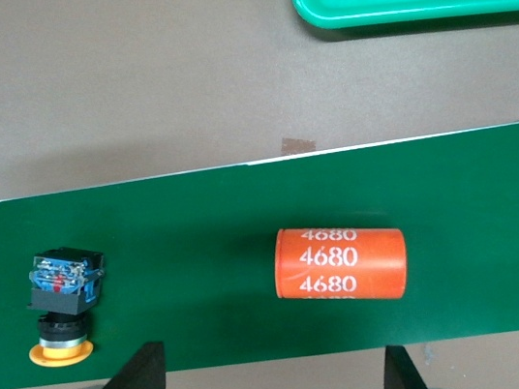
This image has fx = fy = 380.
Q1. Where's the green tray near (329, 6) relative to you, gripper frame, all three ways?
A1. 3.4 centimeters to the right / 21.3 centimeters up / 16.2 centimeters forward

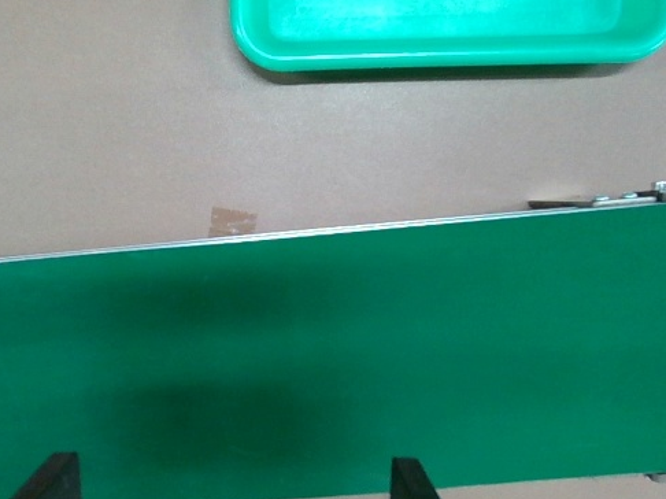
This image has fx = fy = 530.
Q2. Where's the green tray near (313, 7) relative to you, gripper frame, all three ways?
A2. 3.6 centimeters to the right / 20.4 centimeters up / 18.0 centimeters forward

